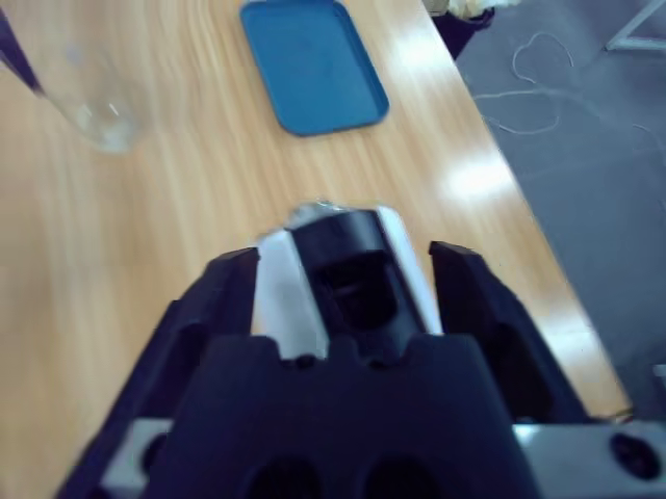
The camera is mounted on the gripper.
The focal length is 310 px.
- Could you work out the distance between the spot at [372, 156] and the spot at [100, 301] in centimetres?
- 36.7 centimetres
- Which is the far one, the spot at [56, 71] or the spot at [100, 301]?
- the spot at [56, 71]
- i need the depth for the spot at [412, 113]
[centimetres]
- 46.8 centimetres
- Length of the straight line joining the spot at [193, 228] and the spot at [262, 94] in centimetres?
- 21.3 centimetres
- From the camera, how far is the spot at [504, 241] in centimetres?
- 43.6 centimetres
